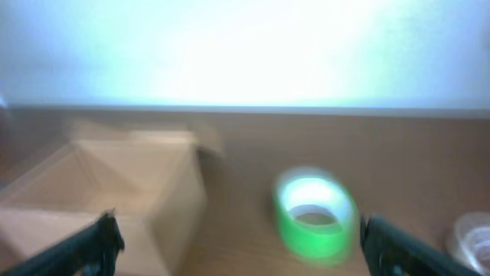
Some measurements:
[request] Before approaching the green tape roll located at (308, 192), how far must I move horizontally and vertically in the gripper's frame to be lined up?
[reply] 8.9 centimeters right / 13.9 centimeters down.
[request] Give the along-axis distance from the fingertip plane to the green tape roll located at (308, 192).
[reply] 20.8 centimeters.
